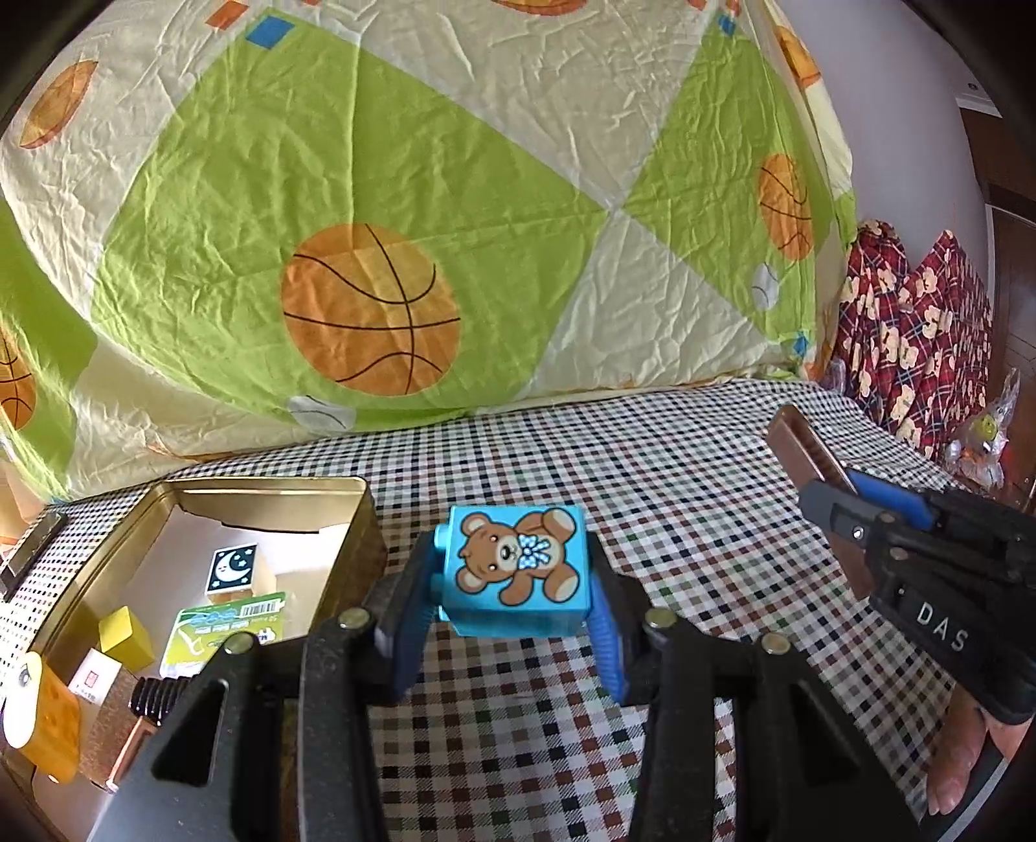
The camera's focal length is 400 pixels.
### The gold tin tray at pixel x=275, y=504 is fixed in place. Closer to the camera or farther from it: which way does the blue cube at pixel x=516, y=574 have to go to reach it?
Farther.

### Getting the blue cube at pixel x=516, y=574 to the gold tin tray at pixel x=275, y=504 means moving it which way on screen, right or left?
Left.

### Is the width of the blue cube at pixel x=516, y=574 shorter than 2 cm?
No.

